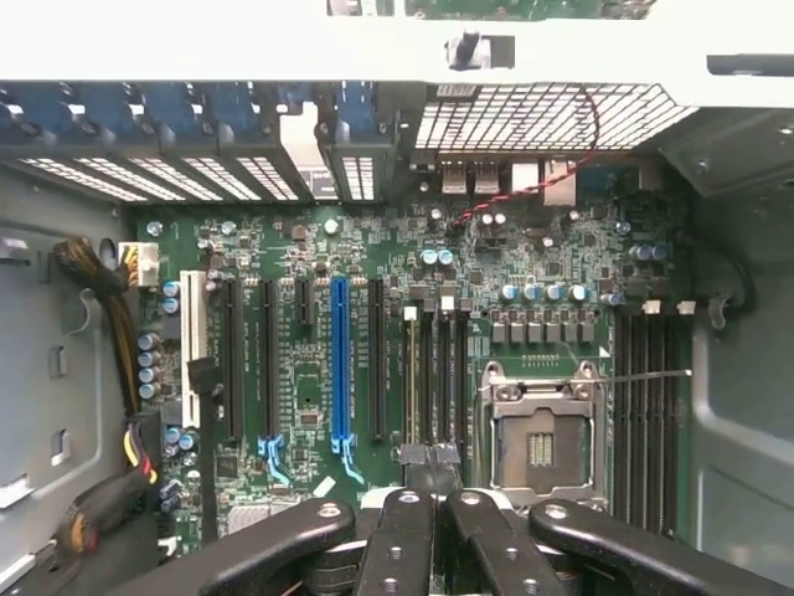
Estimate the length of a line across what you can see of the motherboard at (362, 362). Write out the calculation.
Real size ~ 27.3 cm
Opposite edges: (142, 383), (615, 339)
Size in pixels = sqrt((615 - 142)**2 + (383 - 339)**2) = 475 px
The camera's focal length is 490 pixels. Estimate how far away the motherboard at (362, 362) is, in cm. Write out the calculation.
Distance from the camera = focal length * real size / size in pixels = 490 * 27.3 / 475 = 28.2 cm
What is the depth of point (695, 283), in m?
0.29
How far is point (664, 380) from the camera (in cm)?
28.7
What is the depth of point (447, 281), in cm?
28.4
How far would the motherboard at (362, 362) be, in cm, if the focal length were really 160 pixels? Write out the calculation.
Distance from the camera = focal length * real size / size in pixels = 160 * 27.3 / 475 = 9.2 cm
